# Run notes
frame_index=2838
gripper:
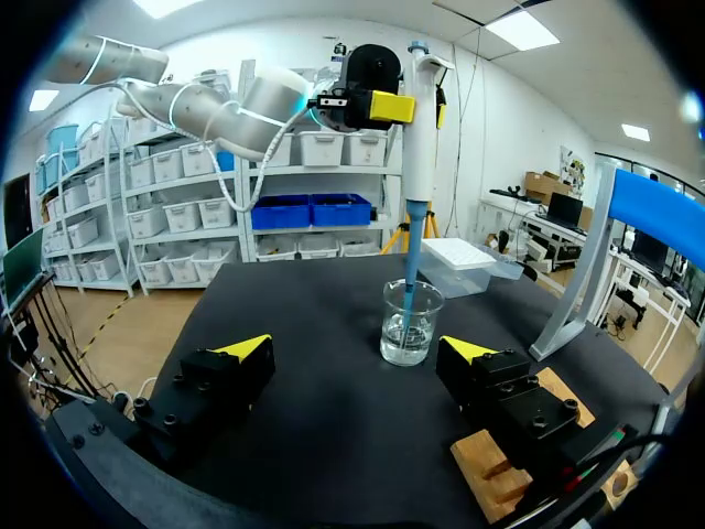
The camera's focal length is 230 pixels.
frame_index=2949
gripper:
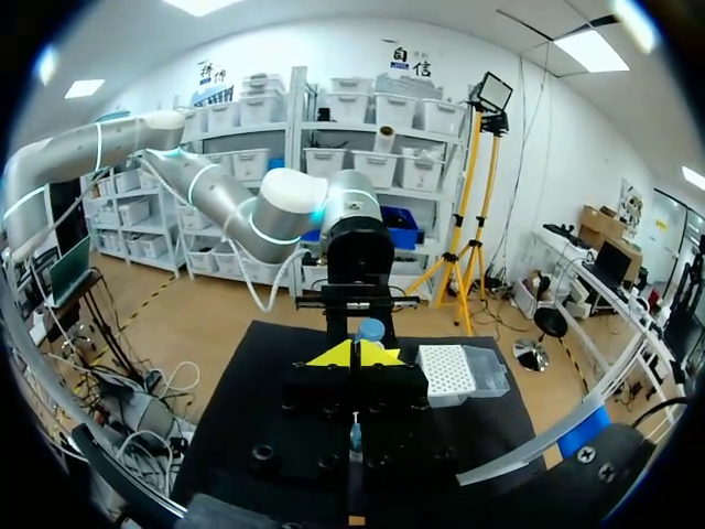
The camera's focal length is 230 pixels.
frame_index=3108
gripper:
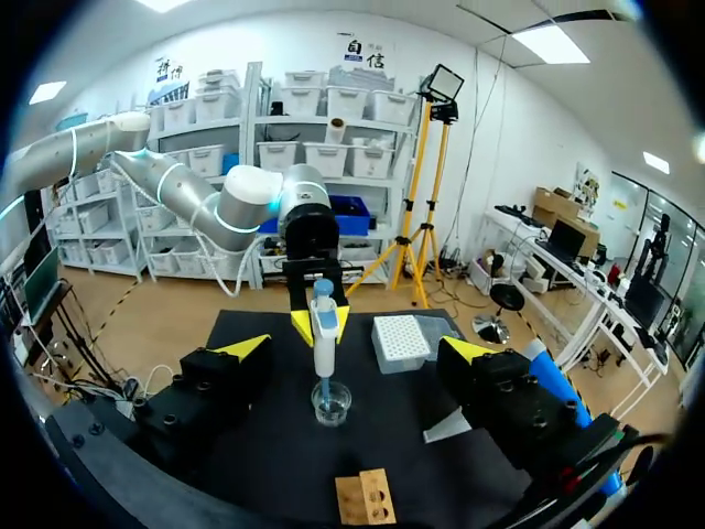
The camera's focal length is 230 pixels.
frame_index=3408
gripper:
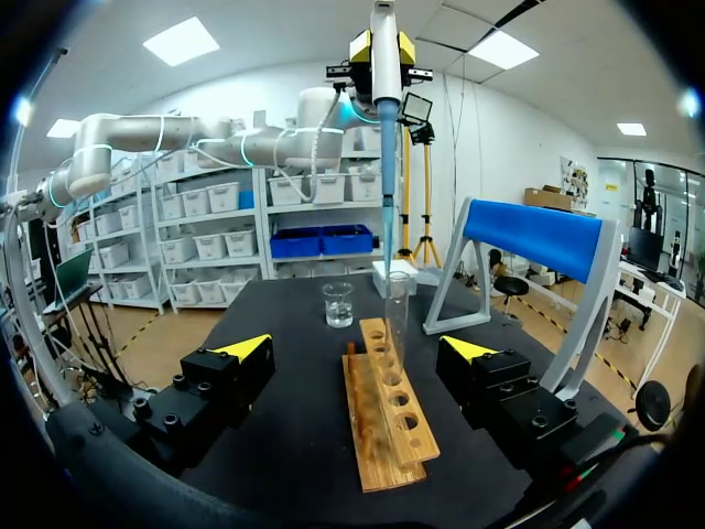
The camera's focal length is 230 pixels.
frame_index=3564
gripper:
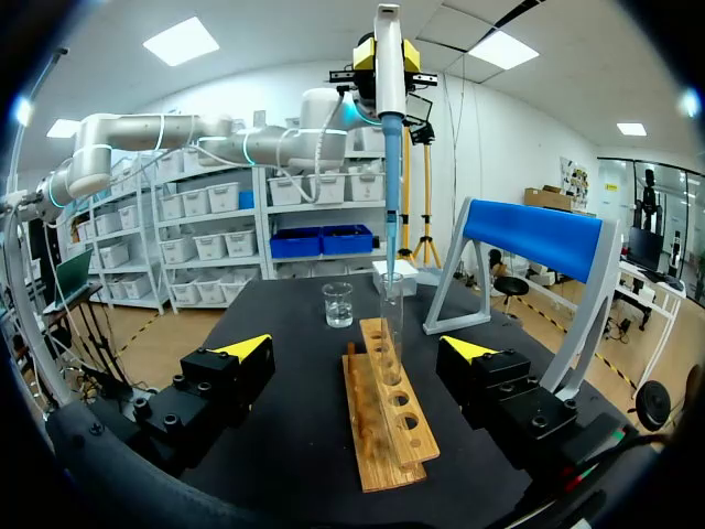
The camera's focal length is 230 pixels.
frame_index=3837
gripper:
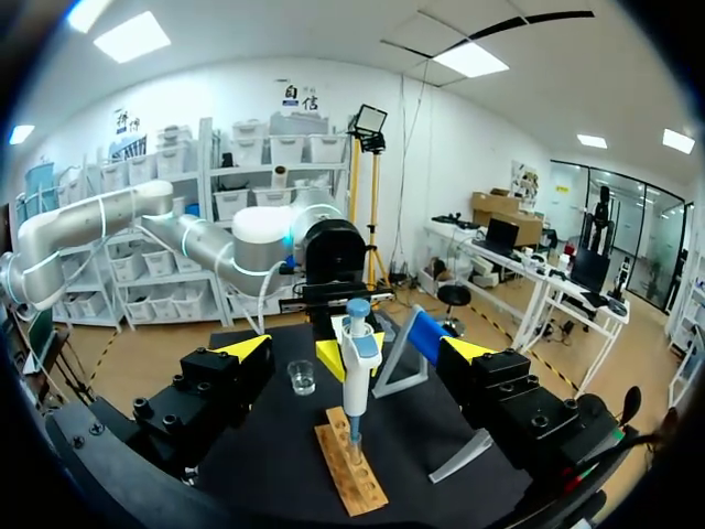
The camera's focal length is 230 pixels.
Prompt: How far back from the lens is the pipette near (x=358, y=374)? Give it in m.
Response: 0.18

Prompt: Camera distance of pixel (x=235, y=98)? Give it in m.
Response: 1.65

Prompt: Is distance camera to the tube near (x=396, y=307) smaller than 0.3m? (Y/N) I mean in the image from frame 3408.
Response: Y

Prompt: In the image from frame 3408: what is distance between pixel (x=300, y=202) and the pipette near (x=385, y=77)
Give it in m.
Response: 1.80

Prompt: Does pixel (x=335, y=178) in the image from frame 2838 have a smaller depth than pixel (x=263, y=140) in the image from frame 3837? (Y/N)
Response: N

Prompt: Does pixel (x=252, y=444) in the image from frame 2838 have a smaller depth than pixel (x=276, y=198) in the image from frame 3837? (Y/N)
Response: Y

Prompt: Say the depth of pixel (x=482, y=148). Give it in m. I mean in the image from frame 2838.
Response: 2.20

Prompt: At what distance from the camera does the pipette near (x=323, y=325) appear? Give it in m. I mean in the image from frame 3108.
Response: 0.20

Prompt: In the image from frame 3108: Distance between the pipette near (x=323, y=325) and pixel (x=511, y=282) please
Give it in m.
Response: 2.48

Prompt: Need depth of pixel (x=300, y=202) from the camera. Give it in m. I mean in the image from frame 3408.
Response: 1.84

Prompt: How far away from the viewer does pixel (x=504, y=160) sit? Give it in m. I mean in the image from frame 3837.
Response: 3.14

